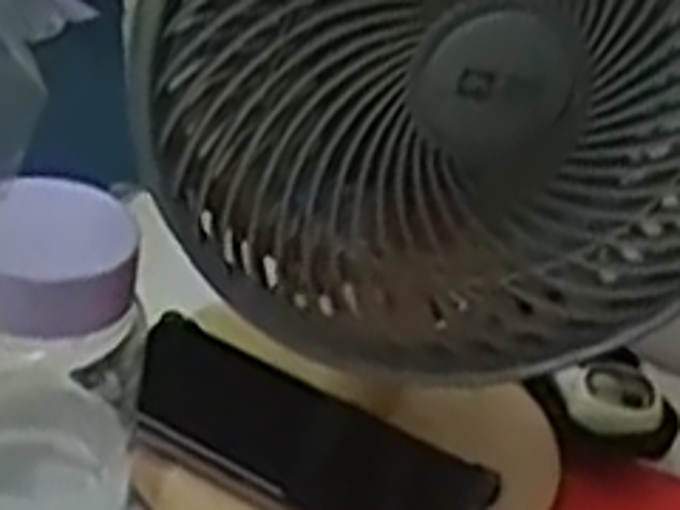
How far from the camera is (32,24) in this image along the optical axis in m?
0.437

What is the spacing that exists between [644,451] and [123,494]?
23.3 centimetres

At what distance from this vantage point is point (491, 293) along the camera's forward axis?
21.67 inches

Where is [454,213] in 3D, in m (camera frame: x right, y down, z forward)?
(0.037, -0.013, 0.537)

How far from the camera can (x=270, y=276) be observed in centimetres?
59.0

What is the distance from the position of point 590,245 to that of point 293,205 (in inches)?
3.95

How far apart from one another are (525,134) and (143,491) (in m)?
0.229

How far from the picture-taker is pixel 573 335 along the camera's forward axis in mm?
557

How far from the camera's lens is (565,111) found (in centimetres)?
51.2

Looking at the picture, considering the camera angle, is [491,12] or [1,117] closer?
[1,117]

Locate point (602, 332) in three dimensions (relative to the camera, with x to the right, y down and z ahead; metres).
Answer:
(0.088, 0.026, 0.558)

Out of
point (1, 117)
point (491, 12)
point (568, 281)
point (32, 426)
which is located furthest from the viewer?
point (32, 426)

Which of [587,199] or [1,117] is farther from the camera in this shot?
[587,199]

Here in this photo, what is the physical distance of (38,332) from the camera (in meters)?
0.533

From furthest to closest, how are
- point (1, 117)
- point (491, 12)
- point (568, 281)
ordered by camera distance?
point (568, 281) → point (491, 12) → point (1, 117)

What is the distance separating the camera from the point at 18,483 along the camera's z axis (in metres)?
0.603

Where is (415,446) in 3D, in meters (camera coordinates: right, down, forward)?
(0.031, 0.079, 0.670)

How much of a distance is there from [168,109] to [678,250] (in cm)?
19.4

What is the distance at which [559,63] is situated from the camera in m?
0.500

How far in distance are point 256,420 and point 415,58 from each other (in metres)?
0.256

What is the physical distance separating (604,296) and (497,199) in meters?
0.053

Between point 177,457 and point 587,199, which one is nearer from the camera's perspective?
point 587,199

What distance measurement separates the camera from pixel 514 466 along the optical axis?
678mm
